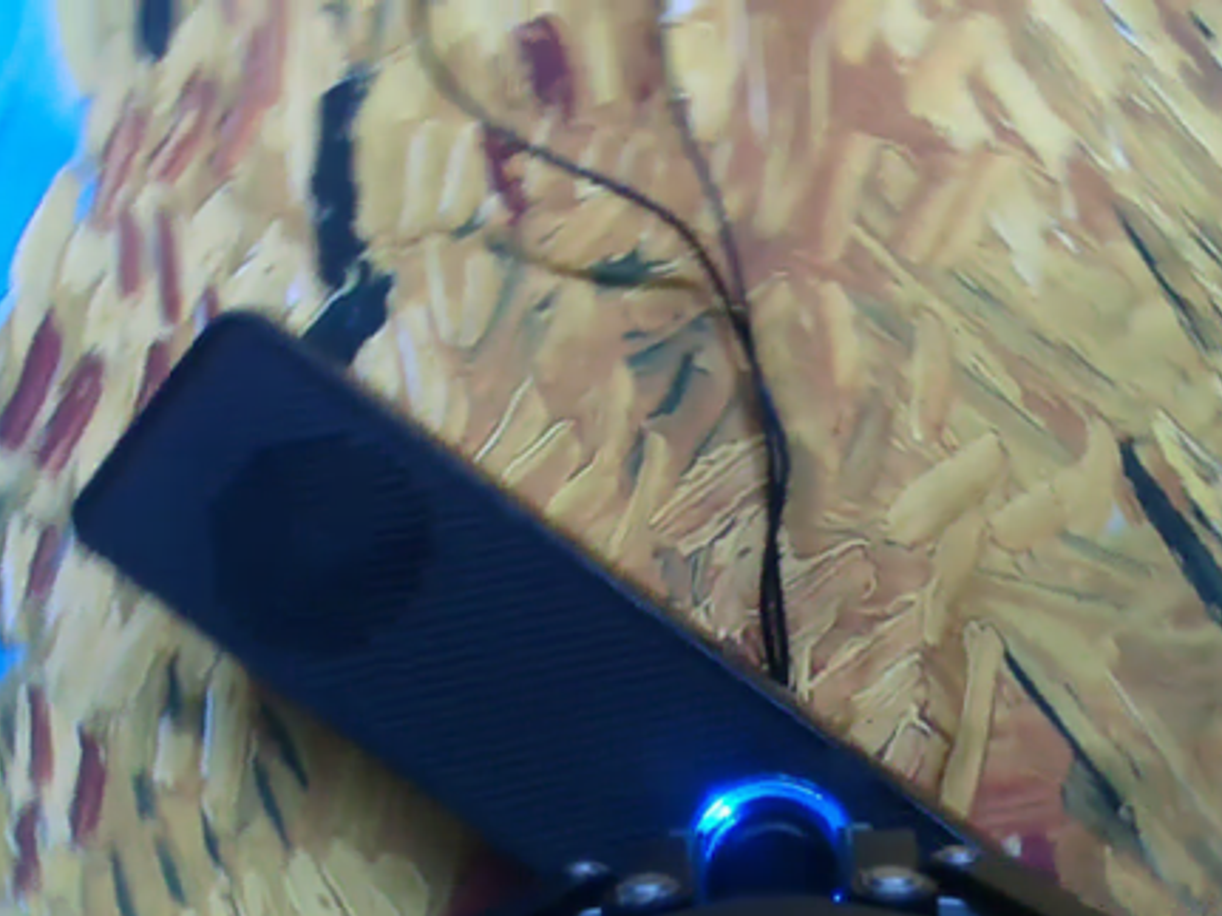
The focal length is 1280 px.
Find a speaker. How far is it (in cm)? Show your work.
Pixel: (421, 613)
Edge pixels: (431, 794), (598, 565)
Span in pixels = sqrt((598 - 431)**2 + (794 - 565)**2) = 283 px
Real span ~ 5.7 cm
Depth = focal length * real span / span in pixels = 1280 * 5.7 / 283 = 25.8 cm
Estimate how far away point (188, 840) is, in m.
0.31
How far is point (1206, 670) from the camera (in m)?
0.34
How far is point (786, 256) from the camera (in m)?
0.33
